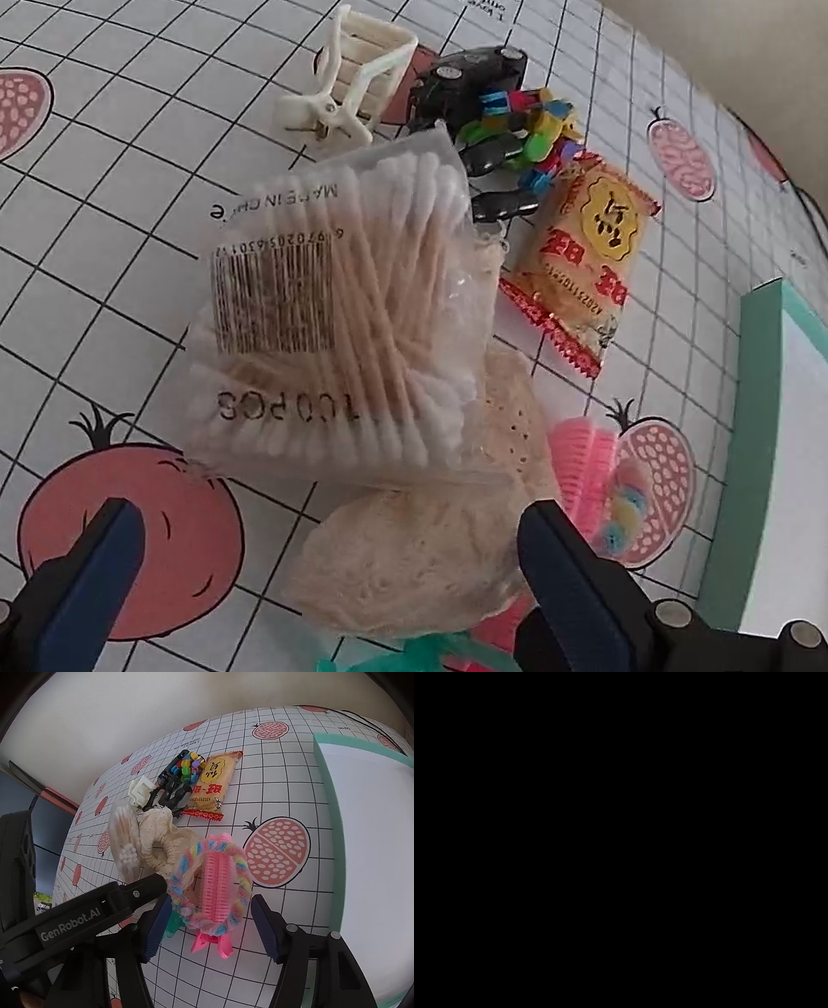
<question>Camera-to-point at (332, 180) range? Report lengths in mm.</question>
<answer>Around 117 mm</answer>
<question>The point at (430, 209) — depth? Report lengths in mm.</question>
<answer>Around 117 mm</answer>
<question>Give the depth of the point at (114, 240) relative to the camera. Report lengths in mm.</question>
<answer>Around 156 mm</answer>
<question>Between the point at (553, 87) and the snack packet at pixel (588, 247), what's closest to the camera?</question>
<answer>The snack packet at pixel (588, 247)</answer>
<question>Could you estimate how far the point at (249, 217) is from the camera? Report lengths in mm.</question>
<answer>Around 118 mm</answer>
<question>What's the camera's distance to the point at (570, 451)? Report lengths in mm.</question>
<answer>Around 166 mm</answer>
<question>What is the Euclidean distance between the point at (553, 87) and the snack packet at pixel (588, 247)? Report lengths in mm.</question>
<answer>Around 125 mm</answer>
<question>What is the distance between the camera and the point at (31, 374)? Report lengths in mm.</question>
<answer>Around 133 mm</answer>
